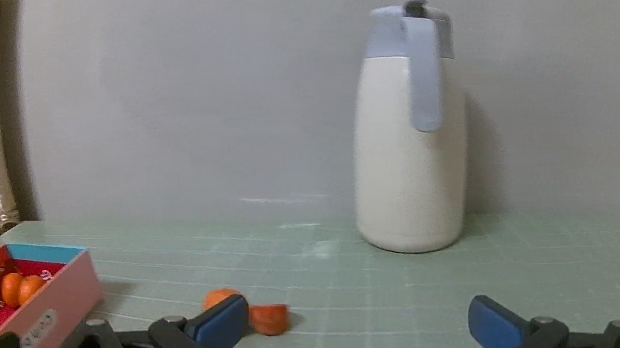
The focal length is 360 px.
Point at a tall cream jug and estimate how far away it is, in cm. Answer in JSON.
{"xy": [410, 158], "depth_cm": 34.9}
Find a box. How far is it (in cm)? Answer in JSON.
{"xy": [65, 297], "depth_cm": 23.8}
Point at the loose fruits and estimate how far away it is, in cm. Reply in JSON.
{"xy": [270, 317], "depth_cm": 26.1}
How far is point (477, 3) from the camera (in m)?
0.411
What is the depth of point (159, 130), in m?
0.492
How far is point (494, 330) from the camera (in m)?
0.110
